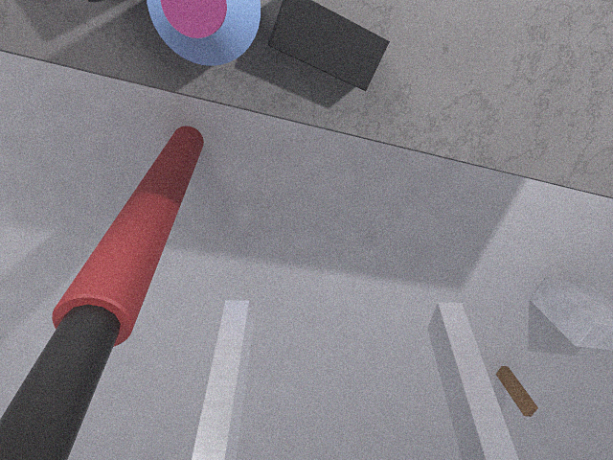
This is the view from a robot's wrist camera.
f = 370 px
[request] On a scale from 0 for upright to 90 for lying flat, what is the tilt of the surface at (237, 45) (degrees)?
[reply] 31 degrees
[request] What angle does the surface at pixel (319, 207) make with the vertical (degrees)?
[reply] 90 degrees
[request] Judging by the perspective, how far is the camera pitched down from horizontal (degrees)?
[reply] 59 degrees
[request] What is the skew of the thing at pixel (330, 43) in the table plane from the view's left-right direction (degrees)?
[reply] 24 degrees
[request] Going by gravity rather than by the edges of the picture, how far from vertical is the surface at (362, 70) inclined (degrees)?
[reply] 90 degrees
